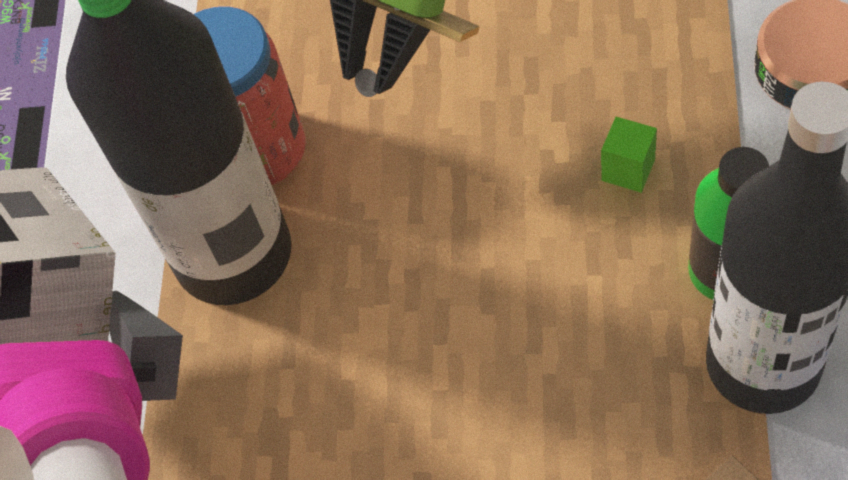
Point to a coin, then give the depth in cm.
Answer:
[365, 82], 96.8 cm

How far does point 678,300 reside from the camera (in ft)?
3.200

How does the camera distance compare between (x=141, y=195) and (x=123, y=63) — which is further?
(x=141, y=195)

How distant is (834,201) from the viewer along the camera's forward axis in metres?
0.738

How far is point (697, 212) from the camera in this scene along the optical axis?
0.903 metres

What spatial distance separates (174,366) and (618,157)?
0.355 m

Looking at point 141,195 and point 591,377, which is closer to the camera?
point 141,195

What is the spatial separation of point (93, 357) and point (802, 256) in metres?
0.376

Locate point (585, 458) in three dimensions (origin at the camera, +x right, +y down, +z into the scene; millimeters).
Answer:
(105, 142, 930)

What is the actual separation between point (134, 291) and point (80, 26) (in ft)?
0.932

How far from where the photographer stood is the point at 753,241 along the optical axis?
767 mm

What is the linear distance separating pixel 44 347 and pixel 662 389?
1.340 ft

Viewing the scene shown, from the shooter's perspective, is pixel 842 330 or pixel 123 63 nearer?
pixel 123 63

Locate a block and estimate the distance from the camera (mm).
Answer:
(628, 154), 986 mm

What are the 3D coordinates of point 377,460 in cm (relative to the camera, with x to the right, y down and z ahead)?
(-3.1, 14.5, 94.5)

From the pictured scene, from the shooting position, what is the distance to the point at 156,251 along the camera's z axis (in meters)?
1.044

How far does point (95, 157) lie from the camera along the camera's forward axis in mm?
1090

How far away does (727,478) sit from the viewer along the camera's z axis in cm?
88.7

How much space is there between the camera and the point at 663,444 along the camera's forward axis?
92.8cm
